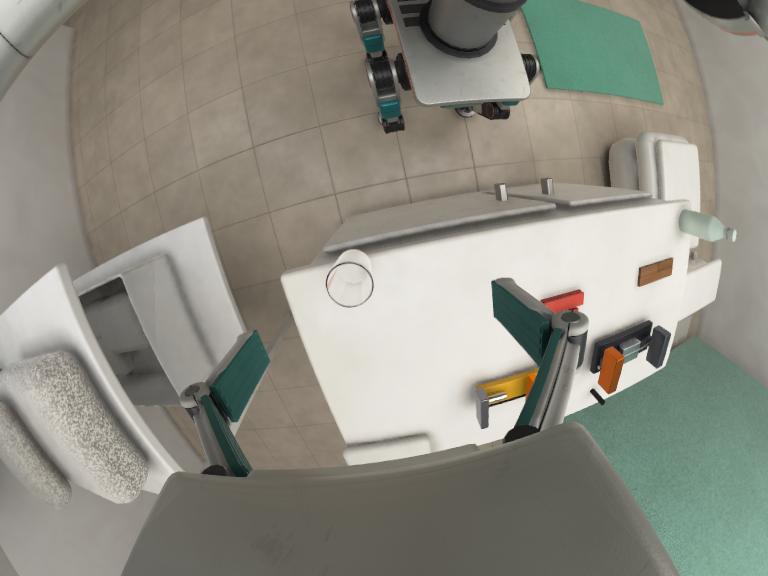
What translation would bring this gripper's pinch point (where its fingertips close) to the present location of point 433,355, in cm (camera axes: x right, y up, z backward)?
(10.5, -11.4, -39.9)

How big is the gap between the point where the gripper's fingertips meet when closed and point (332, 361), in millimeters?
427

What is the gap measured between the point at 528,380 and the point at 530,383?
0.010 m

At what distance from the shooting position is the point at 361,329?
1.785 ft

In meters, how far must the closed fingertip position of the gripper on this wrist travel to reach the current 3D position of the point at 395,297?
0.354

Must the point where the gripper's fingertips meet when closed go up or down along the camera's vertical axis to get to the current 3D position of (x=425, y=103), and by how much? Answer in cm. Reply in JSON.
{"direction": "up", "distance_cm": 43.6}

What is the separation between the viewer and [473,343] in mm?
564

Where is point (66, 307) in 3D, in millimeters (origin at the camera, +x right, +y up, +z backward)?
(-497, -31, -261)

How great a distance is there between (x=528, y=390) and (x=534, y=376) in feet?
0.129

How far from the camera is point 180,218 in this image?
3.752ft

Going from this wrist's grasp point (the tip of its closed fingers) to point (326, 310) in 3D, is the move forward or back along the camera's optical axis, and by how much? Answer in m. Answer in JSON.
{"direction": "forward", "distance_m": 0.358}

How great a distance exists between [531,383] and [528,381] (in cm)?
1.6

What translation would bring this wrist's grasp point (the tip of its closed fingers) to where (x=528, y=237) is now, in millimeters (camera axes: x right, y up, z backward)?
(275, 115, -322)

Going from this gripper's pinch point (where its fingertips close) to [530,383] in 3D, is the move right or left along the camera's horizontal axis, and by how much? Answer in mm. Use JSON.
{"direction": "right", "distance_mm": 314}

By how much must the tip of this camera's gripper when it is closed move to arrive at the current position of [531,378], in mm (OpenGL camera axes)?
(314, -168, -367)

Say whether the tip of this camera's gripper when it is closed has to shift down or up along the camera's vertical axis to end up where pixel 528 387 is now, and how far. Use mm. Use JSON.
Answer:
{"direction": "down", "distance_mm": 193}

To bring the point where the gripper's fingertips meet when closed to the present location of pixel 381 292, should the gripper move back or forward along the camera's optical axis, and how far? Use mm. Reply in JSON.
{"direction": "forward", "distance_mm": 349}

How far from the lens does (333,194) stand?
115.3 cm

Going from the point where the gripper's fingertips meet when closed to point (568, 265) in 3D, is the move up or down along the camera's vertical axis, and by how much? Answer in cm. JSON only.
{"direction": "up", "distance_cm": 6.7}

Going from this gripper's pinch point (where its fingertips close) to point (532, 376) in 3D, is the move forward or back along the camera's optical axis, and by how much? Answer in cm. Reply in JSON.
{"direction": "forward", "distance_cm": 37.1}
